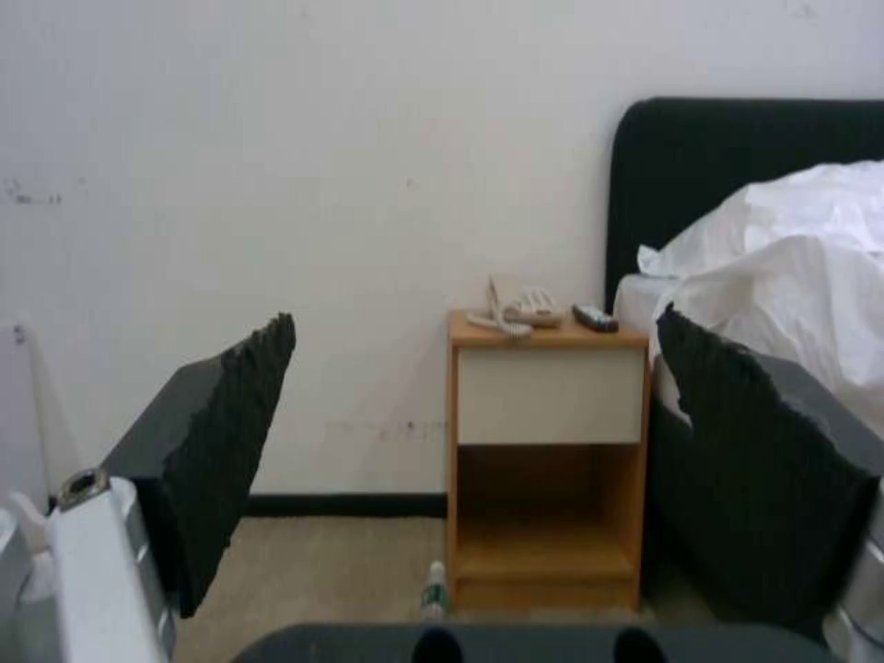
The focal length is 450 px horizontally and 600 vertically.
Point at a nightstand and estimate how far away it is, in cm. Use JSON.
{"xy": [544, 479], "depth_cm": 120.5}
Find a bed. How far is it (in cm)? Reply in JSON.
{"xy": [784, 267], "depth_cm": 61.3}
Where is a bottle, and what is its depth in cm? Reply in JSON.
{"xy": [433, 588], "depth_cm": 93.0}
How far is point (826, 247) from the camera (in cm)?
55.3
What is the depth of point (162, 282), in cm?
117.1
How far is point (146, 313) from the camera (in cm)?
117.9
